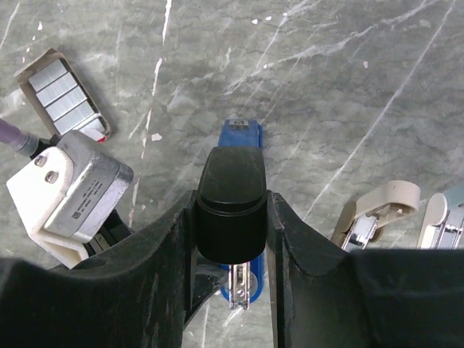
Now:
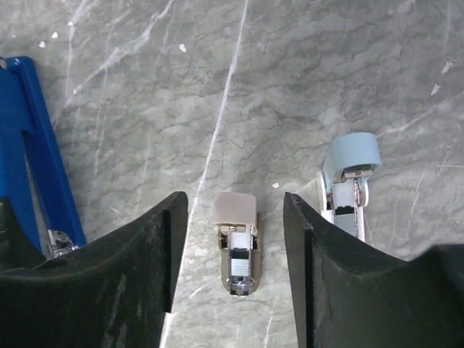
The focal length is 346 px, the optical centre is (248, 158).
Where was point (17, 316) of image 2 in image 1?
on the gripper
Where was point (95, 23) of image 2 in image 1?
[305, 21]
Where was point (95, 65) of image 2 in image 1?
[290, 52]
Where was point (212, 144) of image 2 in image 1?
[359, 146]
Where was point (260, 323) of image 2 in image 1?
hidden
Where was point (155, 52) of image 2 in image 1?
[343, 60]
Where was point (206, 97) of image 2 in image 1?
[368, 108]
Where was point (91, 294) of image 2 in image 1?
on the gripper
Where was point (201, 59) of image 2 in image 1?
[376, 78]
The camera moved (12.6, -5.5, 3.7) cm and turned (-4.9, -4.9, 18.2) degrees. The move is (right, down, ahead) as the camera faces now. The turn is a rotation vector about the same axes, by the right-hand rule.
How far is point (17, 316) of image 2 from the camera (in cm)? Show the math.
Same point in image 1: it moves with the camera, so can't triangulate
Estimated depth ≈ 4.6 cm
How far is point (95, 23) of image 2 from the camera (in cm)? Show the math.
Same point in image 1: (305, 21)
Lens distortion: small
With the camera's turn undone = (305, 21) rotated by (4.9, 4.9, -18.2) degrees = (285, -33)
Shift in x = 285 − 95 = 190 px
Pixels from centre = 285 − 248 = 37 px
Depth = (focal length × move right − pixels from centre × move ahead) ÷ shift = (346 × 12.6 − 37 × 3.7) ÷ 190 = (4359.6 − 136.9) ÷ 190 = 4222.7 ÷ 190 = 22.2 cm
